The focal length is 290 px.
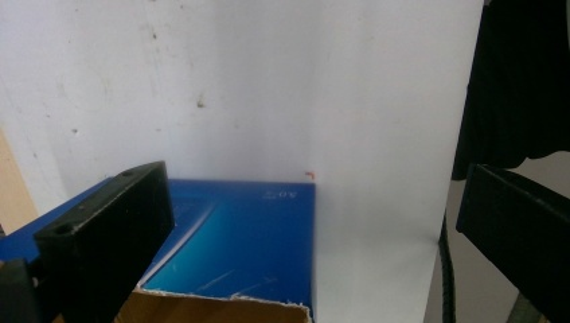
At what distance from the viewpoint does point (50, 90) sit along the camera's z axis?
12.25 inches

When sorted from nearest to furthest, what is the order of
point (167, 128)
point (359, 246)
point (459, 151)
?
point (167, 128), point (359, 246), point (459, 151)

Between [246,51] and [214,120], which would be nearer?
[246,51]

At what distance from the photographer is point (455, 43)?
0.823 feet

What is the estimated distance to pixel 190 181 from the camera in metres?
0.328

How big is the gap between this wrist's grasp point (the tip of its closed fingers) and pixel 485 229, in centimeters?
5.8

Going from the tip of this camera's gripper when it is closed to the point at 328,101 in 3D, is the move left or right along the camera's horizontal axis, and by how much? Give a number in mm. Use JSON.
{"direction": "right", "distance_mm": 33}

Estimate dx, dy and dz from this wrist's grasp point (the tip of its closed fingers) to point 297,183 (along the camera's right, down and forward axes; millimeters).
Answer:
(4, 18, 205)

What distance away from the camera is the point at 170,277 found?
0.190m

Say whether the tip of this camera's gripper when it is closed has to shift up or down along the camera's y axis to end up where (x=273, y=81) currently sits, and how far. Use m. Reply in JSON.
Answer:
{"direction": "up", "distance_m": 0.083}

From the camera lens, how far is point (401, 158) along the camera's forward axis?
0.966ft

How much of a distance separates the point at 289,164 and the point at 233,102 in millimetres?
87

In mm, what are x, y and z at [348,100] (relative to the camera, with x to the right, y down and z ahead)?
(62, -58, 279)

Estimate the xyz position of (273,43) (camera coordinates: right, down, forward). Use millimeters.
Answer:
(-9, -108, 268)

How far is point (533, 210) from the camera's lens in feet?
0.227

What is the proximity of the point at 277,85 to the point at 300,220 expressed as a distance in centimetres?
12.9

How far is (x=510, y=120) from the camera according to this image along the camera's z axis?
0.348m

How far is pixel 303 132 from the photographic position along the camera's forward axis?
296mm

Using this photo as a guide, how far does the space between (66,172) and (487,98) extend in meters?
0.514

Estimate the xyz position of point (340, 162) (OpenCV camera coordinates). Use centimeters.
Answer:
(5.9, 0.1, 30.4)

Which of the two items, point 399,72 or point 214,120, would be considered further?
point 214,120

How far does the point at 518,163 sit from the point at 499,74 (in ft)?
0.418

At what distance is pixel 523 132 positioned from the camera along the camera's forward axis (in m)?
0.353

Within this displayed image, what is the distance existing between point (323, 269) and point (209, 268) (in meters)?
0.199

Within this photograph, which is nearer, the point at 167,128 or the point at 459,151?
the point at 167,128

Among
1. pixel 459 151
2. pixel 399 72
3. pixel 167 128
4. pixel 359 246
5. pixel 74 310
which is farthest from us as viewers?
pixel 459 151

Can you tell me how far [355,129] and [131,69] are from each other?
0.234 m
